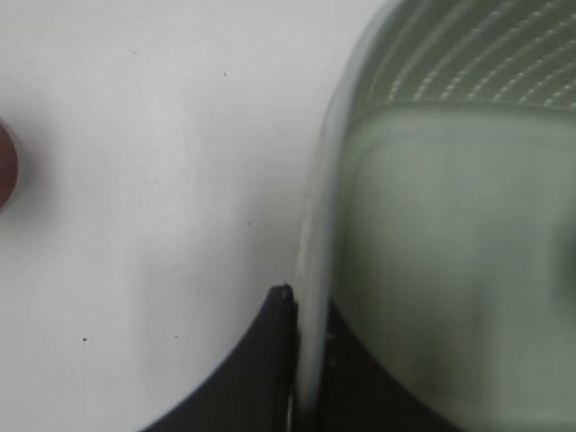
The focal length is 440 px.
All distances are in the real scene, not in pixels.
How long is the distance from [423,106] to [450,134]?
18 mm

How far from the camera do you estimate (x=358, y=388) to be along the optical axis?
73 mm

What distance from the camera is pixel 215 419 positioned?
0.06m

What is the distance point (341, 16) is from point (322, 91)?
38 millimetres

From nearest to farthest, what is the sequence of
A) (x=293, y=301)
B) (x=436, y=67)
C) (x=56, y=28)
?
(x=293, y=301)
(x=436, y=67)
(x=56, y=28)

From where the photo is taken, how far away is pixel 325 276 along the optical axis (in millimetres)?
196

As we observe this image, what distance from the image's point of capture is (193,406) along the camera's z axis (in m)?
0.07

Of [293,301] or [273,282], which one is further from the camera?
[273,282]

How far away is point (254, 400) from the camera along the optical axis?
0.07 meters

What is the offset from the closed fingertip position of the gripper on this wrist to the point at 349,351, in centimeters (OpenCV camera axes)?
(0.9, -0.4, -3.5)

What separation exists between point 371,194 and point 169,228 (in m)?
0.10

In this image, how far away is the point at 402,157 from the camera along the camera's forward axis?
0.20 metres

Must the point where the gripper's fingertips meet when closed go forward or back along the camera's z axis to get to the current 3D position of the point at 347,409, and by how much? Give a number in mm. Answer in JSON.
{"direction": "back", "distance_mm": 53}

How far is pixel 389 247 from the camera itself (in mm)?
201

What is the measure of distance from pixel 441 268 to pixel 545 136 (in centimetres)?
8.0

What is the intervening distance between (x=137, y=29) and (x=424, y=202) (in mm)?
158

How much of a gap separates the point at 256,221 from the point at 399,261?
7.1cm

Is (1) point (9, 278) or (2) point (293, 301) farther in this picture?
(1) point (9, 278)

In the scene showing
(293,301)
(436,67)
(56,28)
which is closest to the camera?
(293,301)

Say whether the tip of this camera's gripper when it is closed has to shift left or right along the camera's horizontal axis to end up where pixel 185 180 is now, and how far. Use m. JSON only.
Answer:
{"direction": "left", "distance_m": 0.054}

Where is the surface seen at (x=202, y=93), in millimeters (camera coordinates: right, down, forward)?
(-43, -54, 216)

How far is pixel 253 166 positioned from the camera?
219 mm

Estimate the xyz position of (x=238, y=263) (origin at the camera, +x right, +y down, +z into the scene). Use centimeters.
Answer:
(-2.6, 3.0, 22.0)

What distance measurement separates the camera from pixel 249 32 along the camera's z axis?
0.22 m

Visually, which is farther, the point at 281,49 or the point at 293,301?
the point at 281,49

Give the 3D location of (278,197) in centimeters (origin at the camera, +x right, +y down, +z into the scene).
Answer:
(-0.6, -0.3, 22.1)

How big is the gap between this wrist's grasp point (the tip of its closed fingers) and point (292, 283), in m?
0.10
